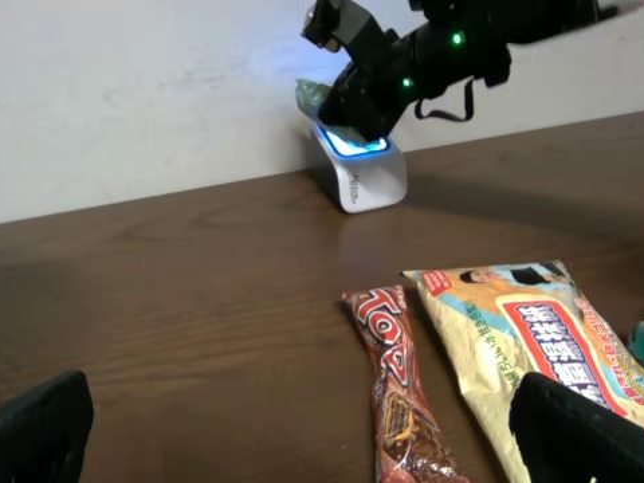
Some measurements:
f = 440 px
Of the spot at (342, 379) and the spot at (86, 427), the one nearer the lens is the spot at (86, 427).
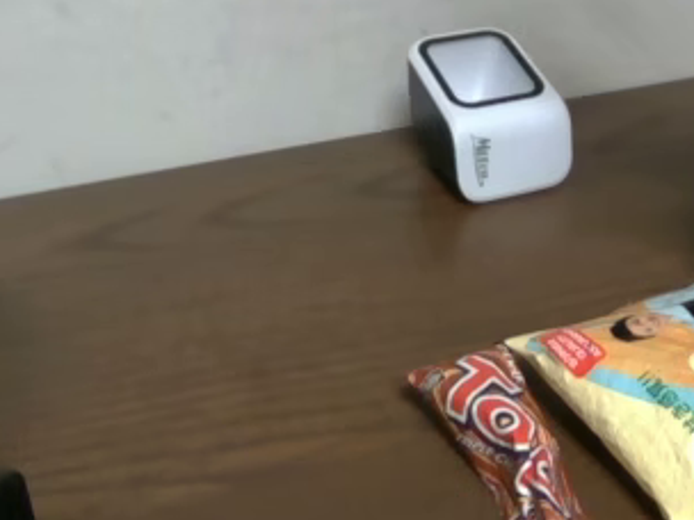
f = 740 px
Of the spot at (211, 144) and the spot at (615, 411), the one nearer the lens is the spot at (615, 411).
